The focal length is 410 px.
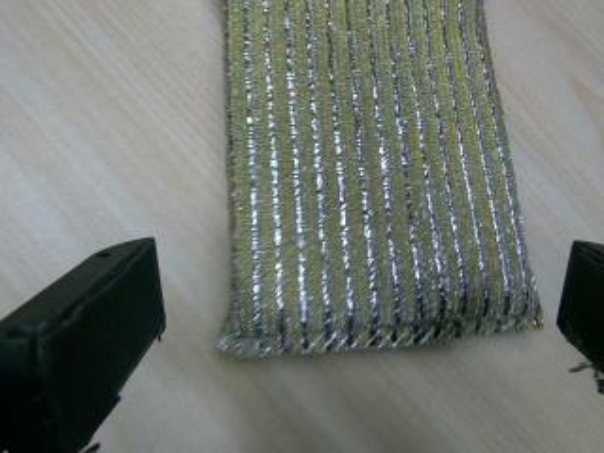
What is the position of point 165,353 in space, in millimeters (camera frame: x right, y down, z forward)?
(-41, 39, 126)

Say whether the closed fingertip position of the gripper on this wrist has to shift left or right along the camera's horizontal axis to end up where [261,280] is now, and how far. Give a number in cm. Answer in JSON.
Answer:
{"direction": "left", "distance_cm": 2.7}

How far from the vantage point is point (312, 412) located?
0.125 metres

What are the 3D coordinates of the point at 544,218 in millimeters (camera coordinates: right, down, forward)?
(84, -3, 137)

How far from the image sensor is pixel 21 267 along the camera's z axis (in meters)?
0.129

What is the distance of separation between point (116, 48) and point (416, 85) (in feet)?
0.342

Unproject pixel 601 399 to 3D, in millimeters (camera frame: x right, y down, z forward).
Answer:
(98, 56, 128)

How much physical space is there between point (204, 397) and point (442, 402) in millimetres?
73

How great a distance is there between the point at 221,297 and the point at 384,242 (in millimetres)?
54

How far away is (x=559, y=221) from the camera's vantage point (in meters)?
0.137

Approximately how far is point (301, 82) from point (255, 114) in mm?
20

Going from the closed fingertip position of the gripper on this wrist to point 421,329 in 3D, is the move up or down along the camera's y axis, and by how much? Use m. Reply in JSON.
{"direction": "down", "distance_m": 0.025}

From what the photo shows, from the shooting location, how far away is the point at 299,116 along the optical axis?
0.139 meters

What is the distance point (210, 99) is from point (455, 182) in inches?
3.45

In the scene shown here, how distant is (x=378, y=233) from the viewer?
13.0 centimetres

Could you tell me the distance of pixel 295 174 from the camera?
0.135 m

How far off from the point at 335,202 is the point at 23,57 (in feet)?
0.375

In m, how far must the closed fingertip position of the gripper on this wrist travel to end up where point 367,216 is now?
0.023

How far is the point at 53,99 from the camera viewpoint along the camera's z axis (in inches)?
5.45

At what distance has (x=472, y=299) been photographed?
0.126m

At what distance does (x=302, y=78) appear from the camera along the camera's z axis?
142 millimetres

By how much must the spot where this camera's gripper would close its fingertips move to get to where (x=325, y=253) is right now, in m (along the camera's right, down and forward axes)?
(-0.007, 0.002, 0.016)
